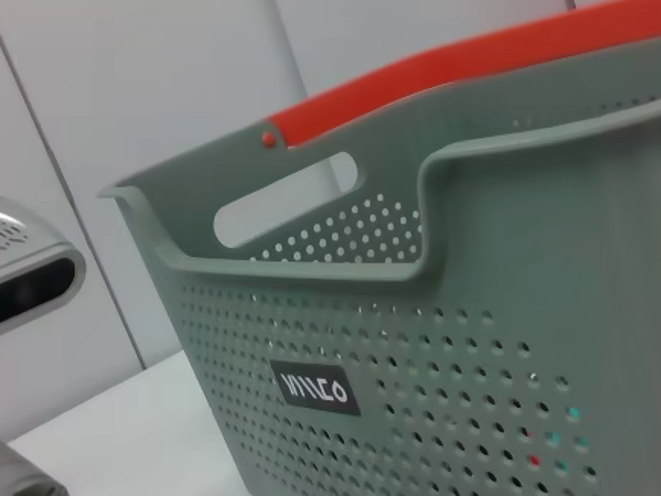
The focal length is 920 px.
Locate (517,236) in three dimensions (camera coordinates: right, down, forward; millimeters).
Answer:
(51, -3, 253)

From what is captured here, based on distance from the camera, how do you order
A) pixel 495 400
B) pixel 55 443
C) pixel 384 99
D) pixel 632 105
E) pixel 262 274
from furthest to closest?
pixel 55 443, pixel 384 99, pixel 632 105, pixel 262 274, pixel 495 400

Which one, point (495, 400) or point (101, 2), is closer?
point (495, 400)

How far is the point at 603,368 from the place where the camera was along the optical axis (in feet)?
0.842

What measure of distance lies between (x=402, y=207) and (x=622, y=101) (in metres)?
0.158

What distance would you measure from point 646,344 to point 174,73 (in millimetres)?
654

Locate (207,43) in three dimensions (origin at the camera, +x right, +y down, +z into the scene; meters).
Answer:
(-0.111, -0.185, 0.846)

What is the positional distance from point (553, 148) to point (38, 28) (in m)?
0.637

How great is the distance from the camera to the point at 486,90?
567 mm

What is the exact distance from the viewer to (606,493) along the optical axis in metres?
0.276

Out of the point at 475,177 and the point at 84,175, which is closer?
the point at 475,177

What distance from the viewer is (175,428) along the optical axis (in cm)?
66.9

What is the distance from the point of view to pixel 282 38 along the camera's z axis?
2.887ft

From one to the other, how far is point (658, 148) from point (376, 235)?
0.379 meters

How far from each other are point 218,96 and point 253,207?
0.108 metres

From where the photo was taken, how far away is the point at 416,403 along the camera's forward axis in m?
0.324

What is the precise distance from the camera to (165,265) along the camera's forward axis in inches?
16.86

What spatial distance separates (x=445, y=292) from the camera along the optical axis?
284 millimetres

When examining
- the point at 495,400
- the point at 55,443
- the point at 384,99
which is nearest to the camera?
the point at 495,400

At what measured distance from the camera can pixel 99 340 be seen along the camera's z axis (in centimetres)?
81.5

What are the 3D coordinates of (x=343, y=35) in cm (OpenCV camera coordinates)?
(1.1, -18.2, 80.2)

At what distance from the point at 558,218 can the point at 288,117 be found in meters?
0.346

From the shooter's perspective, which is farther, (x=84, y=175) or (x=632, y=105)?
(x=84, y=175)
